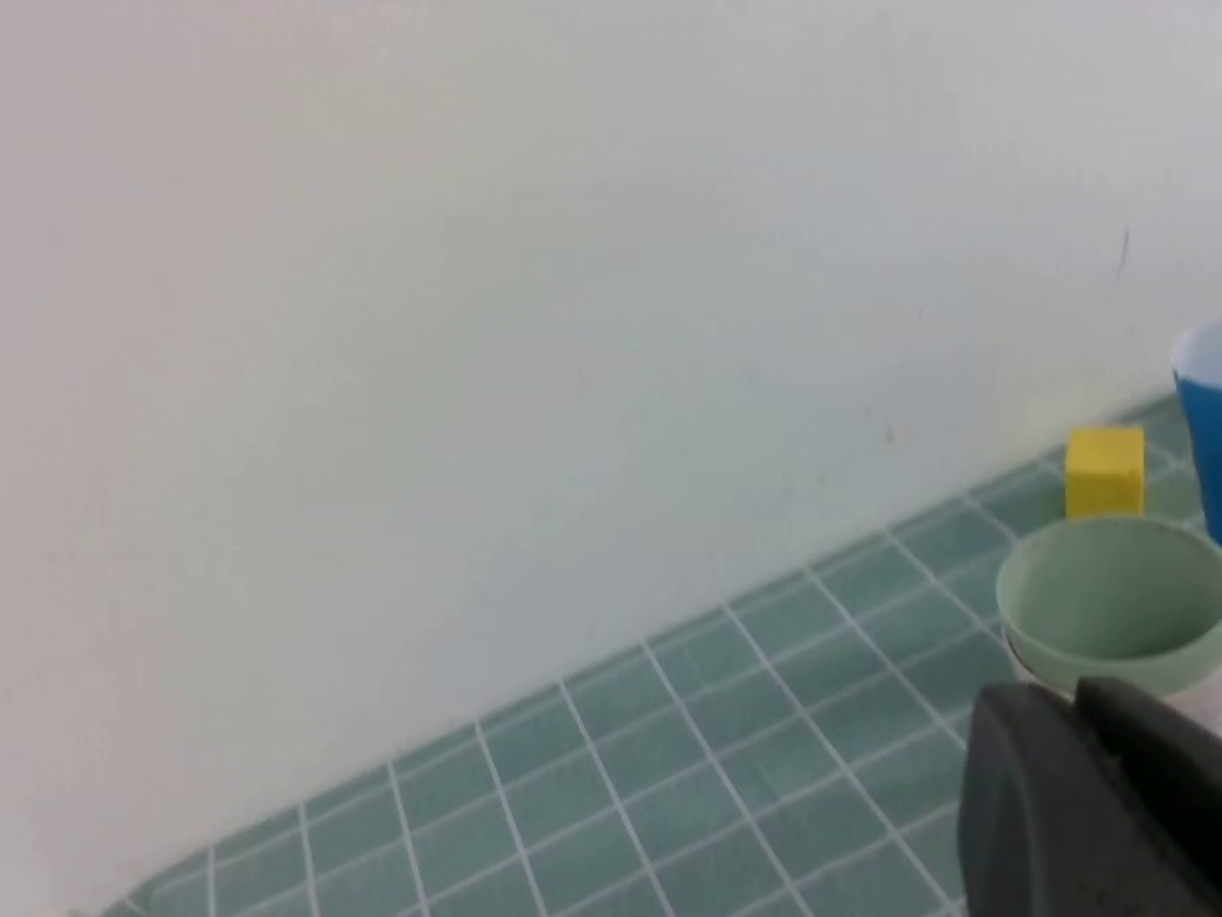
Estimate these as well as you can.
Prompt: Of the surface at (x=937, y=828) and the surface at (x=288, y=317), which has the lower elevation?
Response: the surface at (x=937, y=828)

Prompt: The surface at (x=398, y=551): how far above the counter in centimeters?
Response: 11.5 centimetres

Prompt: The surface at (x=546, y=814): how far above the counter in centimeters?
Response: 0.0 centimetres

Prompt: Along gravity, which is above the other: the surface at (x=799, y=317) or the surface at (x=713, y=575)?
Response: the surface at (x=799, y=317)

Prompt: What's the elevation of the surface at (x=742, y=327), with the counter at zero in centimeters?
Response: 15.4 centimetres

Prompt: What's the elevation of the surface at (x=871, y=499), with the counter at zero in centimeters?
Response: 2.0 centimetres

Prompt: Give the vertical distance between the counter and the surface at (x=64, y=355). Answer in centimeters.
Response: 26.7 centimetres

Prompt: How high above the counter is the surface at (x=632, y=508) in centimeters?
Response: 8.1 centimetres

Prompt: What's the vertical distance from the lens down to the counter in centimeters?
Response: 40.6 centimetres

